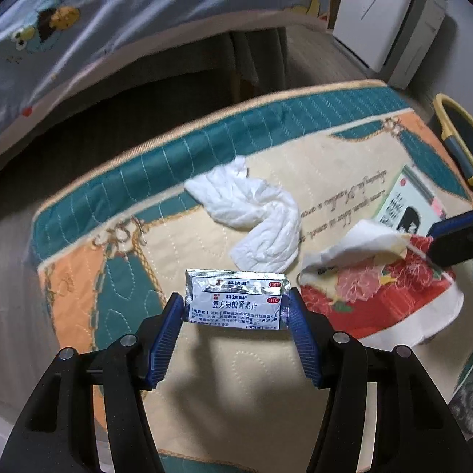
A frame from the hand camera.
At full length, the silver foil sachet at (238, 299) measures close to 52 mm.
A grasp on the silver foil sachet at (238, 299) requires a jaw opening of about 30 mm.
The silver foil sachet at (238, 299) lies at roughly 112 mm from the camera.
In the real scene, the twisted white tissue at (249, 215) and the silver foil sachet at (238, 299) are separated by 70 mm, point to point.
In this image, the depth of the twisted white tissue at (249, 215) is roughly 161 mm.
